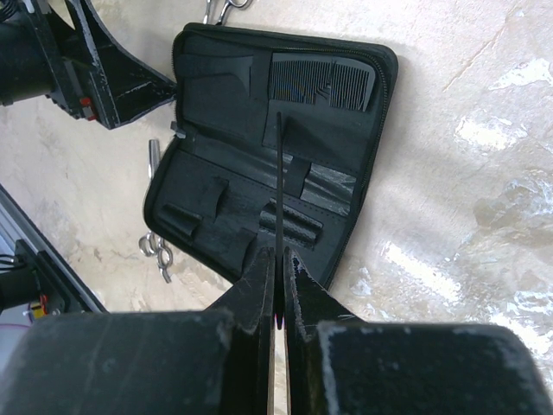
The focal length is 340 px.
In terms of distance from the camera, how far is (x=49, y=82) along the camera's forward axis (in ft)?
0.902

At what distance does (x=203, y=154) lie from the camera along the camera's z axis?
337mm

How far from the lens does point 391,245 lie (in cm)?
25.2

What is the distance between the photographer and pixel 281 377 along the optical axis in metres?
0.118

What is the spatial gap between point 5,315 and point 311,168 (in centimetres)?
80.1

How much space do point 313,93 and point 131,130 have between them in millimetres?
262

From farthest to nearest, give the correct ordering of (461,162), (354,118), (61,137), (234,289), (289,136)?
(61,137) > (289,136) > (354,118) > (461,162) > (234,289)

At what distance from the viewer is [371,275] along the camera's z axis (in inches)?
10.35

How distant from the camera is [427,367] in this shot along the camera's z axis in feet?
0.100

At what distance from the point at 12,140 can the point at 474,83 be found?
0.749m

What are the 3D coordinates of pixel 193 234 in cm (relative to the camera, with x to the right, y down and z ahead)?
(-8.5, 2.1, 32.2)

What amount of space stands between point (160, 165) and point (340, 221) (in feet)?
0.662

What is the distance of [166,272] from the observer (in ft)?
1.341

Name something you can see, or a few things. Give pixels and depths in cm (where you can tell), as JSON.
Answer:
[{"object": "open zip case", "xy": [217, 173], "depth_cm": 32.4}, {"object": "thin black comb", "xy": [281, 165]}]

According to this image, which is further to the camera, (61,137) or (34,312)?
(34,312)

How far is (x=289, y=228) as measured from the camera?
0.277 m

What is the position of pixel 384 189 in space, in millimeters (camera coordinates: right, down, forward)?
(74, -17, 249)

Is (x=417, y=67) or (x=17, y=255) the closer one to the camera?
(x=417, y=67)
